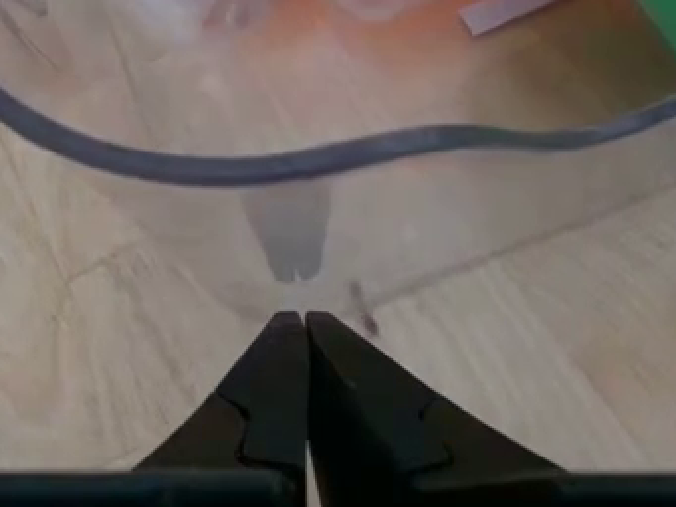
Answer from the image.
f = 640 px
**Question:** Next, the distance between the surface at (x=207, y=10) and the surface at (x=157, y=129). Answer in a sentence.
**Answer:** They're about 0.039 meters apart.

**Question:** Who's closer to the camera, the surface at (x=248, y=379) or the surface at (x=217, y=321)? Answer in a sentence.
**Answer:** The surface at (x=248, y=379) is the nearer one.

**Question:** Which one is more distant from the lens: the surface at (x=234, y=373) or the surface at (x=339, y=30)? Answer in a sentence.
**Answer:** The surface at (x=339, y=30) is further.

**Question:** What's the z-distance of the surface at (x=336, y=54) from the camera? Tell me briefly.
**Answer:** Around 0.175 meters.

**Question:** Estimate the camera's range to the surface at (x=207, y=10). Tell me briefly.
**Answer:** About 0.177 meters.

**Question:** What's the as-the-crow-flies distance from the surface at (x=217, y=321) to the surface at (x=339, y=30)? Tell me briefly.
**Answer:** Estimated: 0.088 meters.

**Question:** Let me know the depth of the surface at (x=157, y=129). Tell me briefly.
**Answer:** Roughly 0.166 meters.

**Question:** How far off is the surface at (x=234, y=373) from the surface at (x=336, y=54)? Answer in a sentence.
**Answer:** It comes to 0.120 meters.

